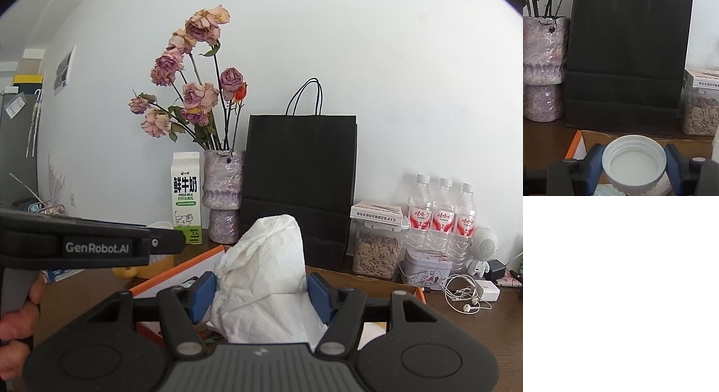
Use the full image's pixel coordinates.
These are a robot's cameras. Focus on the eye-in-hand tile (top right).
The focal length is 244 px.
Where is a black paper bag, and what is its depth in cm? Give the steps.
Pixel: (630, 54)
Edges: (570, 32), (686, 45)
Size in pixels = sqrt((686 - 570)^2 + (45 - 32)^2) = 117 px
Physical size ≈ 24.7 cm
Distance = focal length * physical size / size in pixels = 244 * 24.7 / 117 = 51.5 cm
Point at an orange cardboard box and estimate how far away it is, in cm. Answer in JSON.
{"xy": [575, 146], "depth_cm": 32.7}
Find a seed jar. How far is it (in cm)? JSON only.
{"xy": [703, 110], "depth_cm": 54.0}
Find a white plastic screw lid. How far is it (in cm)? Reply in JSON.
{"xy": [635, 164], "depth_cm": 13.9}
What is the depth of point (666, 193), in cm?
31.1
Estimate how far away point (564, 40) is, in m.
0.512
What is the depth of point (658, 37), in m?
0.500
